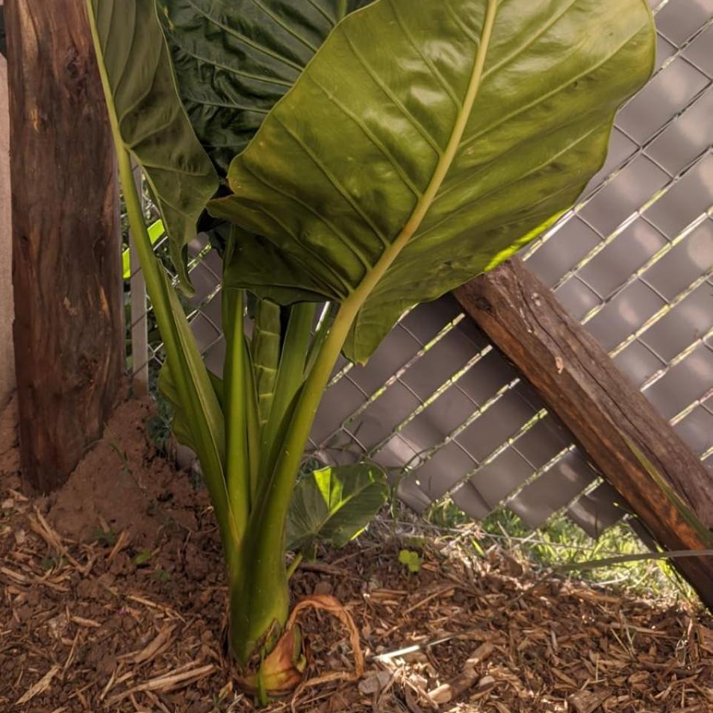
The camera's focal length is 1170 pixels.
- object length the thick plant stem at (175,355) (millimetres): 544
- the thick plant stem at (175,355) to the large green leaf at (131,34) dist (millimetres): 359
